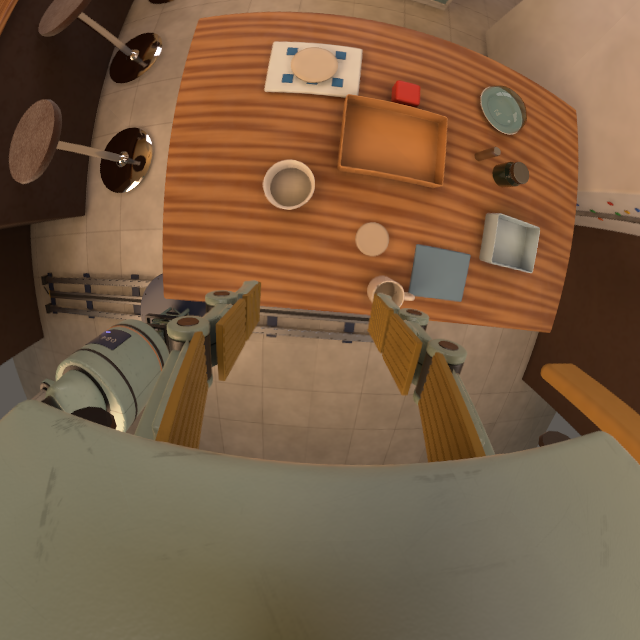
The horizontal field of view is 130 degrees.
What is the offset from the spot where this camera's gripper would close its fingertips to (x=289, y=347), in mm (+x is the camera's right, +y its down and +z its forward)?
(-179, 166, 1465)

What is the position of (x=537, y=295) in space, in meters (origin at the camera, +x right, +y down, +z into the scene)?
(0.680, -0.077, 0.697)

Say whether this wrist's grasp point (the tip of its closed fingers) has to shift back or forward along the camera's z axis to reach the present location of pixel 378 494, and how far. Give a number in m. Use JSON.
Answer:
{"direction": "back", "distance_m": 0.173}

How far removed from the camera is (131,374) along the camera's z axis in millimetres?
689

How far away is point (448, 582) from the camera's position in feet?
0.05

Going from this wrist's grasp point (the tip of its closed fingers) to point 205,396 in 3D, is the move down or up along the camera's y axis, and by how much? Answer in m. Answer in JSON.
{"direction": "down", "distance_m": 0.037}

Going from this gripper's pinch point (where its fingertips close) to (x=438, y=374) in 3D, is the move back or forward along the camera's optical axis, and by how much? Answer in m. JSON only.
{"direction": "back", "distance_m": 0.089}

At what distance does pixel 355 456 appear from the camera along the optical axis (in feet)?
6.58

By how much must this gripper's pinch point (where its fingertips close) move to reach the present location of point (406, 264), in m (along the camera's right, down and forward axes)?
(0.214, -0.133, 0.458)

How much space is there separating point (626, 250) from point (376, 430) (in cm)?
208.7

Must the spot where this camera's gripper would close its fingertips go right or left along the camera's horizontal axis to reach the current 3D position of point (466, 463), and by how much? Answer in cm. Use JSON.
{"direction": "right", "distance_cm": 2.3}

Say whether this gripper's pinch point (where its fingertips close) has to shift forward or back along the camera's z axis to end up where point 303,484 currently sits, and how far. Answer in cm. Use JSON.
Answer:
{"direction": "back", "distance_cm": 17.2}

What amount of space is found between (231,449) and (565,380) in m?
2.12

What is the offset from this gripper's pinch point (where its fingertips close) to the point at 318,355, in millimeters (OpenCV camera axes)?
(-6, 217, 1490)

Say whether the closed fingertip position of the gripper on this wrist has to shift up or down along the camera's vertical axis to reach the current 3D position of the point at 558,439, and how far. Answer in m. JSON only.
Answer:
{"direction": "down", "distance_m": 0.028}

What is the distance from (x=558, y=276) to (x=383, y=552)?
1.02 m

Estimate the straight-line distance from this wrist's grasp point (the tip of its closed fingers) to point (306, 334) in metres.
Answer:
1.40

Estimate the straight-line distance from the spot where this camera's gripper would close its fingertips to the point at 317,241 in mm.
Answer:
469

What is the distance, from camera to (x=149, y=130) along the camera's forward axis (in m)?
1.18

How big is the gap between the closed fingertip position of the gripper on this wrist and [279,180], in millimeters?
499
